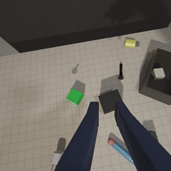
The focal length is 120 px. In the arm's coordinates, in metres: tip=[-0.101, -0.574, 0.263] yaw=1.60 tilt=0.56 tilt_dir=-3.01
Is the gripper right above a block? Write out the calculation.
Block: pixel (109, 100)
Spot straight below the gripper: (106, 118)
Offset right in the picture ≈ 0.010 m
Offset up in the picture ≈ 0.043 m
Picture right, in the arm's axes = (cos(yaw), sin(yaw)) = (cos(1.60), sin(1.60)) = (-0.029, 1.000)
Picture up, in the arm's axes = (-sin(yaw), cos(yaw)) = (-1.000, -0.029)
Move = offset right × picture right + offset up × picture up = 0.010 × (-0.029, 1.000) + 0.043 × (-1.000, -0.029) = (-0.043, 0.009) m
Target = tip + move = (-0.101, -0.574) + (-0.043, 0.009) = (-0.144, -0.565) m
Length of the move = √((-0.043)² + 0.009²) = 0.044 m
Lined up (within 0.02 m)? 0.044 ≥ 0.02, so no
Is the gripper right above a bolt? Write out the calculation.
Bolt: pixel (121, 72)
Spot straight below the gripper: (106, 118)
Offset right in the picture ≈ 0.053 m
Offset up in the picture ≈ 0.148 m
Picture right, in the arm's axes = (cos(yaw), sin(yaw)) = (cos(1.60), sin(1.60)) = (-0.029, 1.000)
Picture up, in the arm's axes = (-sin(yaw), cos(yaw)) = (-1.000, -0.029)
Move = offset right × picture right + offset up × picture up = 0.053 × (-0.029, 1.000) + 0.148 × (-1.000, -0.029) = (-0.150, 0.049) m
Target = tip + move = (-0.101, -0.574) + (-0.150, 0.049) = (-0.251, -0.525) m
Length of the move = √((-0.150)² + 0.049²) = 0.158 m
Lined up (within 0.02 m)? 0.158 ≥ 0.02, so no
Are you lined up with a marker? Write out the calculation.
Marker: pixel (120, 149)
Spot straight below the gripper: (106, 118)
Offset right in the picture ≈ 0.036 m
Offset up in the picture ≈ -0.079 m
Picture right, in the arm's axes = (cos(yaw), sin(yaw)) = (cos(1.60), sin(1.60)) = (-0.029, 1.000)
Picture up, in the arm's axes = (-sin(yaw), cos(yaw)) = (-1.000, -0.029)
Move = offset right × picture right + offset up × picture up = 0.036 × (-0.029, 1.000) + (-0.079) × (-1.000, -0.029) = (0.078, 0.038) m
Target = tip + move = (-0.101, -0.574) + (0.078, 0.038) = (-0.023, -0.536) m
Length of the move = √(0.078² + 0.038²) = 0.087 m
Lined up (within 0.02 m)? 0.087 ≥ 0.02, so no
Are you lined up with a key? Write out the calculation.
Key: pixel (75, 70)
Spot straight below the gripper: (106, 118)
Offset right in the picture ≈ -0.109 m
Offset up in the picture ≈ 0.165 m
Picture right, in the arm's axes = (cos(yaw), sin(yaw)) = (cos(1.60), sin(1.60)) = (-0.029, 1.000)
Picture up, in the arm's axes = (-sin(yaw), cos(yaw)) = (-1.000, -0.029)
Move = offset right × picture right + offset up × picture up = -0.109 × (-0.029, 1.000) + 0.165 × (-1.000, -0.029) = (-0.162, -0.114) m
Target = tip + move = (-0.101, -0.574) + (-0.162, -0.114) = (-0.263, -0.688) m
Length of the move = √((-0.162)² + (-0.114)²) = 0.198 m
Lined up (within 0.02 m)? 0.198 ≥ 0.02, so no
